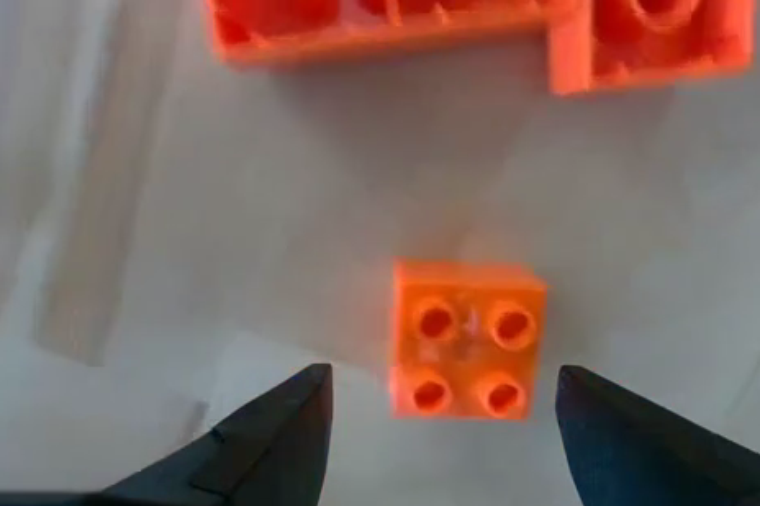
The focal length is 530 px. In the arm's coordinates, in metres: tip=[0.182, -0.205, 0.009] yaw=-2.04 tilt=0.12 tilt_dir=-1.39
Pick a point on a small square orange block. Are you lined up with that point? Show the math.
Small square orange block: pixel (469, 343)
Where the gripper would land: (446, 368)
Gap right in the image ≈ 0.005 m
Gap up in the image ≈ 0.005 m
Image right, in the arm's axes = (cos(yaw), sin(yaw)) = (cos(-2.04), sin(-2.04)) = (-0.452, -0.892)
Image up, in the arm's axes = (-sin(yaw), cos(yaw)) = (0.892, -0.452)
Move = gap right · image right + gap up · image up = 0.005 · (-0.452, -0.892) + 0.005 · (0.892, -0.452) = (0.002, -0.007) m
Goal = tip + move = (0.182, -0.205) + (0.002, -0.007) = (0.184, -0.212) m
Length of the move = √(0.002² + (-0.007)²) = 0.007 m
Lined up (within 0.02 m)? 0.007 < 0.02, so yes
